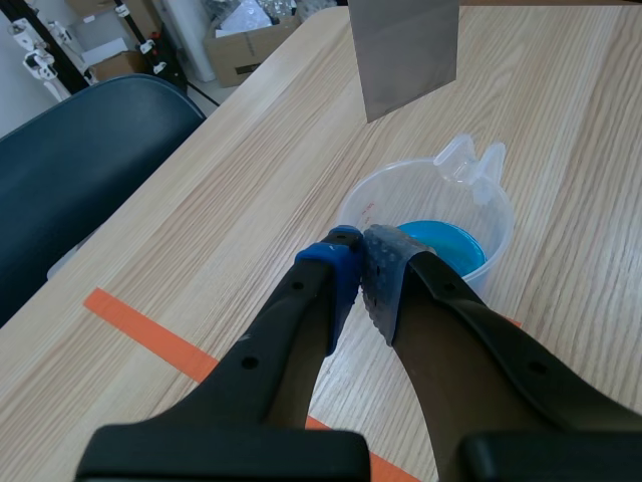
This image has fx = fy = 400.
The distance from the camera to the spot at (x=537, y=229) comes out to 12 in.
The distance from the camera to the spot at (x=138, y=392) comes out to 11 in.
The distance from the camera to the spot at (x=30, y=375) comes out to 13 in.
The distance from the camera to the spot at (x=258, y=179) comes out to 16 in.
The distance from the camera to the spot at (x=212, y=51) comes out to 76 in.
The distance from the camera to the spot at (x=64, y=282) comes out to 15 in.
